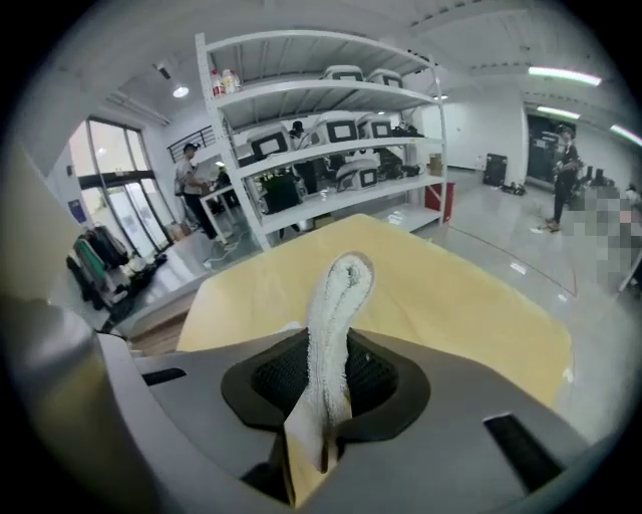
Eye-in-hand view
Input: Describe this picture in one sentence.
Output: A gripper holds a folded white cloth over a light yellow tabletop in a bright room with white metal shelves of equipment, clothes on the left and several people in the background.
Input: The point at (467,236) vs the point at (268,296): is the first one farther from the camera? Reply YES or NO.
Output: YES
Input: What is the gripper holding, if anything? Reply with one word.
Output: Cloth
Input: Judging by depth only, is the point at (245,192) nearer to the viewer than the point at (374,175)? Reply YES or NO.
Output: YES
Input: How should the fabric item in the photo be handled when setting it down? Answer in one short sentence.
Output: Lower it onto the table before opening the jaws so it doesn't drop or unfold.
Input: Depth of the point at (377,256) minus depth of the white cloth at (332,341)? Give it in m. Leave out the unit.
Output: 0.218
Input: Less than 3.7 m between the lens and the point at (239,232)? Reply YES or NO.
Output: YES
